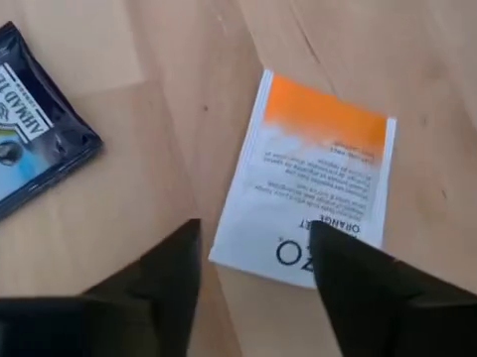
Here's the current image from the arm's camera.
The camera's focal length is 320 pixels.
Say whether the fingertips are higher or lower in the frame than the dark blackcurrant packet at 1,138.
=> lower
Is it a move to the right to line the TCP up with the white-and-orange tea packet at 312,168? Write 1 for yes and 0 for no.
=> 1
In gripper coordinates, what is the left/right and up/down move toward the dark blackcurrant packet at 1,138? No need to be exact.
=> 9cm to the left / 3cm up
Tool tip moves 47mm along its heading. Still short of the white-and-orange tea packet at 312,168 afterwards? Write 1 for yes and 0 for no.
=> 0
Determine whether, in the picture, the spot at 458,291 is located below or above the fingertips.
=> below
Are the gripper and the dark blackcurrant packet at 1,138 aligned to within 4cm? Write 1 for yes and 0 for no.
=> 0
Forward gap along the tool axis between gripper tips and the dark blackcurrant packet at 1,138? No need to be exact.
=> about 2cm
